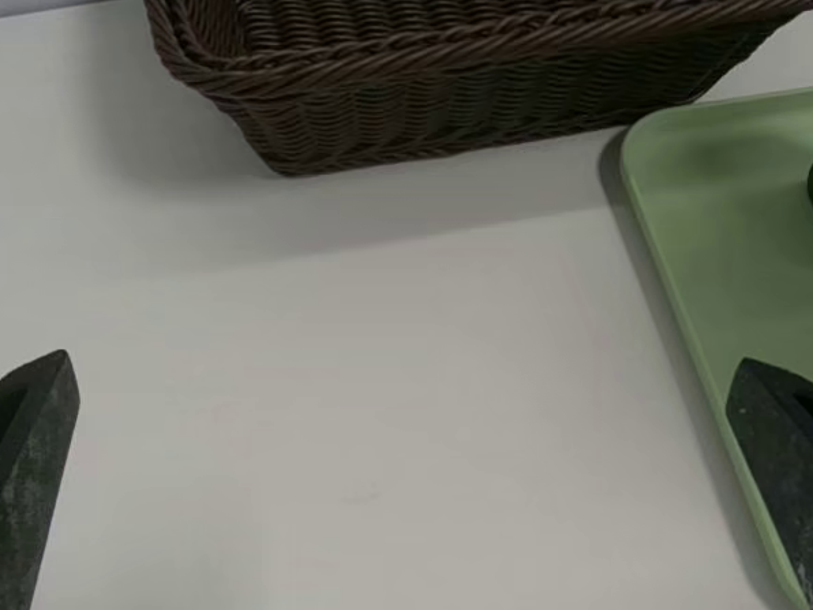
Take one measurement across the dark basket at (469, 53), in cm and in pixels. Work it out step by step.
True span: about 26.5 cm
Edge pixels: (154, 43), (759, 43)
Apparent span = 759 - 154 = 605 px
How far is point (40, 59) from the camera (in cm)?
50.4
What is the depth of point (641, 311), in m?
0.398
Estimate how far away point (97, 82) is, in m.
0.492
